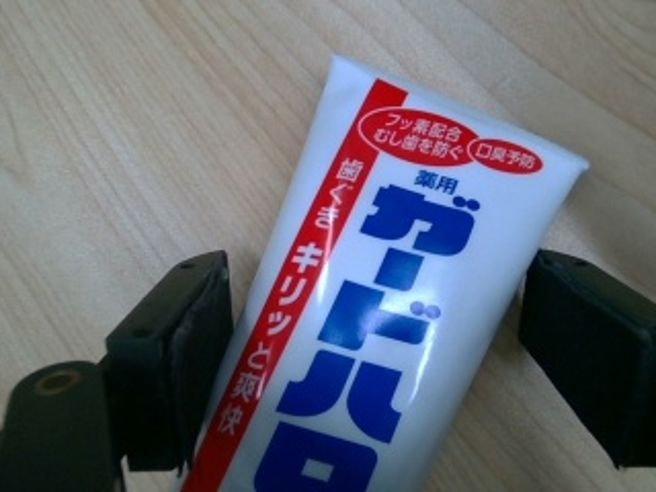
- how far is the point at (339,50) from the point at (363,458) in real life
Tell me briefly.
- I'd say 9.3 cm.
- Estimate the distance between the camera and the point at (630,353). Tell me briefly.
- It's 6.2 cm away.
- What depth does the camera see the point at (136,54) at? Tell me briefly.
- Looks like 11.4 cm.
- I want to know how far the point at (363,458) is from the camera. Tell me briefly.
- I'd say 7.5 cm.
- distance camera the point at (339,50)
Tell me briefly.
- Approximately 11.2 cm.
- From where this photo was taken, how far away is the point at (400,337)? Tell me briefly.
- The point at (400,337) sits about 7.9 cm away.
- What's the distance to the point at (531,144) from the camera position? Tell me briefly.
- The point at (531,144) sits about 9.5 cm away.
